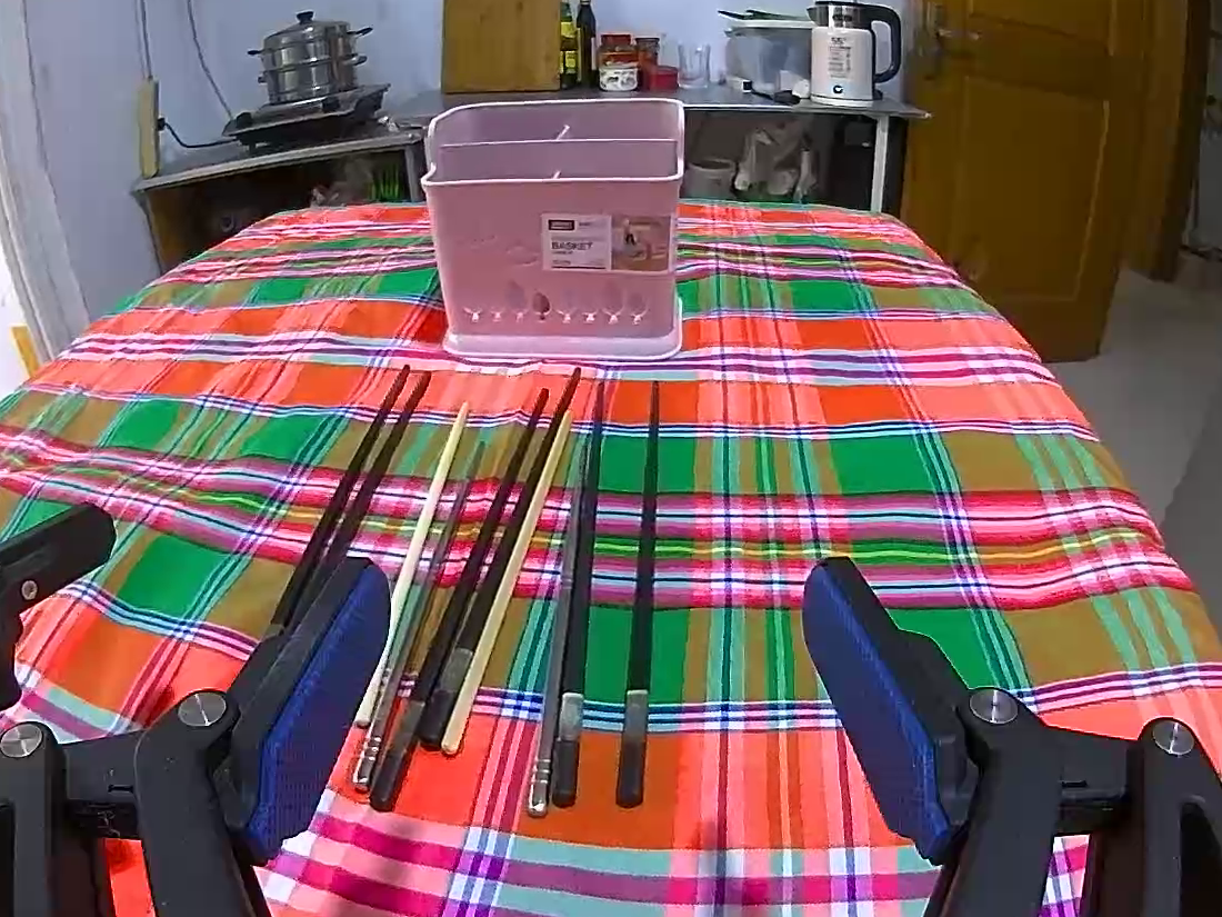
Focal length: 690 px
Q: teleop here, will the pink divided utensil holder fit between the pads at 30cm open? Yes or no?
A: yes
Q: Which of these is closer to the viewer: the pink divided utensil holder or the dark chopstick seen at (629,793)?
A: the dark chopstick
Q: Can you estimate how far the dark chopstick seen at (629,793) is from the pink divided utensil holder seen at (554,196)?
A: 29.3cm
